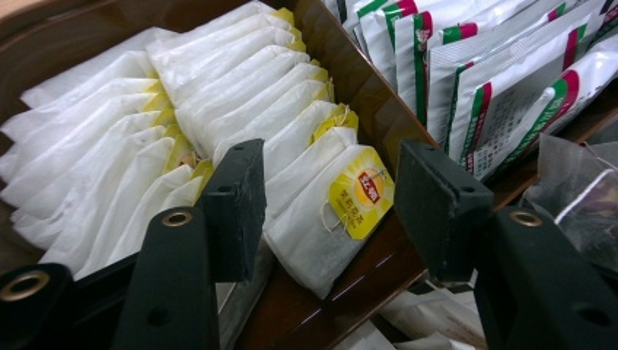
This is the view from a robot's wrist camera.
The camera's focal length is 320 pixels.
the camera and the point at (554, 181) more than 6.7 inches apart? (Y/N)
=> N.
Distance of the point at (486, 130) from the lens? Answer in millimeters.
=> 127 millimeters.
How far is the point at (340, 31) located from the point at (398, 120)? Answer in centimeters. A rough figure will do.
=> 4 centimeters.
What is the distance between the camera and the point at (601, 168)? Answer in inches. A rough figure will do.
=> 4 inches.
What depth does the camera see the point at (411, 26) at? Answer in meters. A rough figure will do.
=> 0.11 meters.
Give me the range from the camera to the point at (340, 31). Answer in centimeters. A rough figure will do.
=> 12 centimeters.
